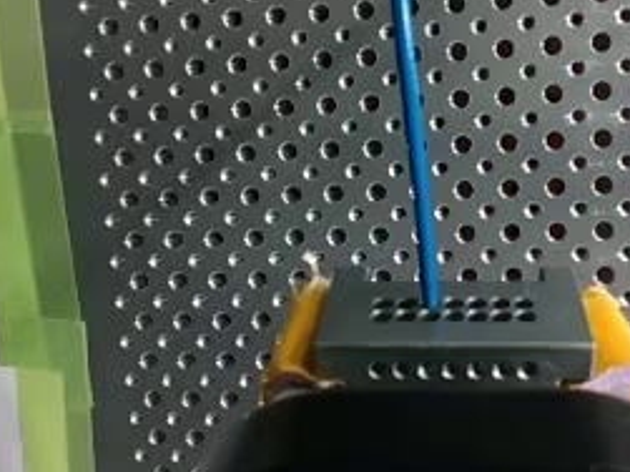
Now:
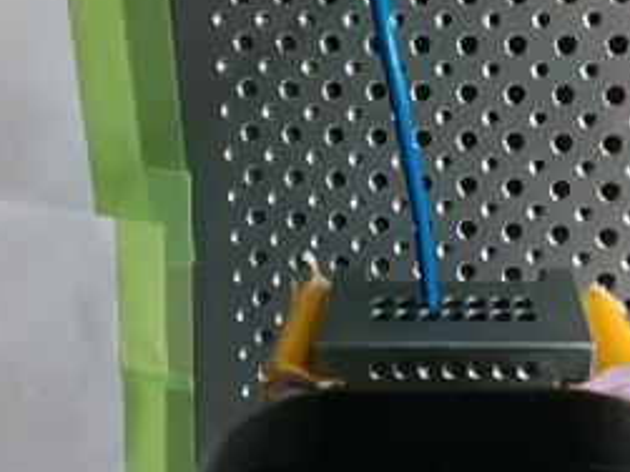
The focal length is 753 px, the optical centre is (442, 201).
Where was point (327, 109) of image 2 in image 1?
[210, 256]
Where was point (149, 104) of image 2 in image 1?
[44, 259]
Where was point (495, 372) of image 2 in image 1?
moved
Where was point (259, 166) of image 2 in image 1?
[150, 312]
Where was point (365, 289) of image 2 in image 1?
on the gripper
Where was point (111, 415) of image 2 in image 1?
out of view
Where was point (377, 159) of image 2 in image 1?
[259, 300]
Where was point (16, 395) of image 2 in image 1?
out of view
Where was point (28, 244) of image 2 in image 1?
out of view
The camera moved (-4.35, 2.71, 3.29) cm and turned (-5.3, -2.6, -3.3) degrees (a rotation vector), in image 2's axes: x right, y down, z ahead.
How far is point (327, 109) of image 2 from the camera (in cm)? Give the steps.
Match in image 1: (210, 256)
Lens distortion: small
Without the rotation = (210, 256) rotated by (5.3, 2.6, 3.3) degrees = (247, 174)
Shift in x = 247 - 327 = -80 px
Pixels from centre = 247 - 442 = -195 px
Depth = (focal length × move right - pixels from centre × move ahead) / shift = (753 × (-4.35) - (-195) × 3.29) / (-80) = (-3275.55 - (-641.55)) / (-80) = -2634 / (-80) = 32.9 cm
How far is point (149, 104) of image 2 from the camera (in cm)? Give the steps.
Match in image 1: (44, 259)
Lens distortion: small
Without the rotation = (44, 259) rotated by (5.3, 2.6, 3.3) degrees = (87, 167)
Shift in y = 167 - 104 = 63 px
Pixels from centre = 167 - 201 = -34 px
Depth = (focal length × move down - pixels from centre × move ahead) / shift = (753 × 2.71 - (-34) × 3.29) / 63 = (2040.63 - (-111.86)) / 63 = 2152.49 / 63 = 34.2 cm
